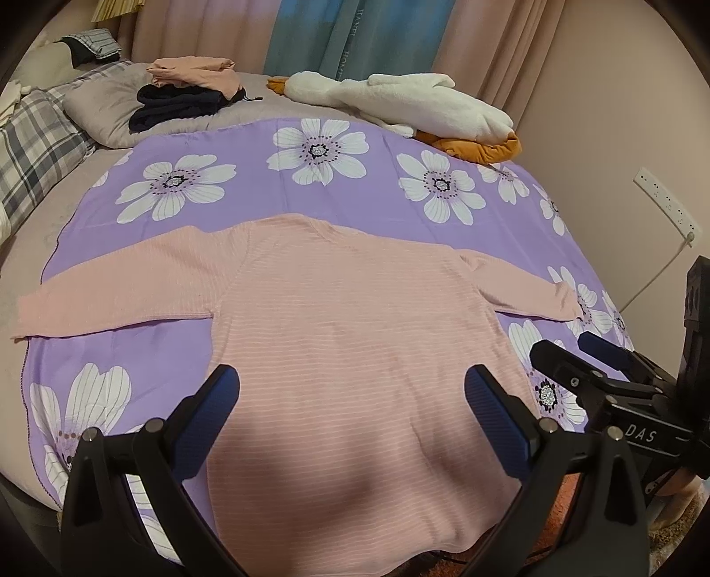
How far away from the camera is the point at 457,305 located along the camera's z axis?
35.9 cm

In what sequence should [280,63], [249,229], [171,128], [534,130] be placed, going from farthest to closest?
[534,130], [280,63], [171,128], [249,229]

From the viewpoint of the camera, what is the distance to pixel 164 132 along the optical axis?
1.541ft

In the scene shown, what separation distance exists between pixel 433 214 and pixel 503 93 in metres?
1.342

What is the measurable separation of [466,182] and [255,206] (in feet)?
1.691

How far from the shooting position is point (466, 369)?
0.294 meters

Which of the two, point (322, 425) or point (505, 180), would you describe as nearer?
point (322, 425)

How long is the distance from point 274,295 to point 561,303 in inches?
21.66

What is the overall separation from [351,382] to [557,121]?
1.719m

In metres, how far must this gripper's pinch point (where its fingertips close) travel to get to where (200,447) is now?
0.082

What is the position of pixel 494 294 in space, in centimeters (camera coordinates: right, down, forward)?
(21.5, 0.7, 38.5)

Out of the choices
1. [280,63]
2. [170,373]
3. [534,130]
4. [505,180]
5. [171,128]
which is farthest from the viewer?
[534,130]

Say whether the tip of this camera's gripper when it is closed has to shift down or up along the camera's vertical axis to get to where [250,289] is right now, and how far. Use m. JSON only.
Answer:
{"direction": "up", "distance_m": 0.036}

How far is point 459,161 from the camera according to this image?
671mm

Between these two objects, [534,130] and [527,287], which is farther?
[534,130]

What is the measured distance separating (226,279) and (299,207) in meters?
0.198

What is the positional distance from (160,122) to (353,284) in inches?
26.10

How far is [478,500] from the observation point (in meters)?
0.191

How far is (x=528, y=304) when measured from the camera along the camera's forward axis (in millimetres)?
410

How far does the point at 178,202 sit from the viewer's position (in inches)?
14.46

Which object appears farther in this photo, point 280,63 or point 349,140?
point 280,63

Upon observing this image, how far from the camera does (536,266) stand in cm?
52.5

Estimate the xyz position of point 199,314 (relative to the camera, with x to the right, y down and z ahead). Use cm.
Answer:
(-16.7, 2.5, 25.5)

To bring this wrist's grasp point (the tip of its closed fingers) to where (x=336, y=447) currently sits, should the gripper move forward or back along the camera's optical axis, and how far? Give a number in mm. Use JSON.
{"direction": "forward", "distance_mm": 75}

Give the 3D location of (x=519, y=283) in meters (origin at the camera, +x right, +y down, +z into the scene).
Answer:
(0.304, -0.012, 0.444)

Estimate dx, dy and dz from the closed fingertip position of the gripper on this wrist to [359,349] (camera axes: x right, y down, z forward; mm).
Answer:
(4, 27, 149)

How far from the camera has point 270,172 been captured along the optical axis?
0.490 meters
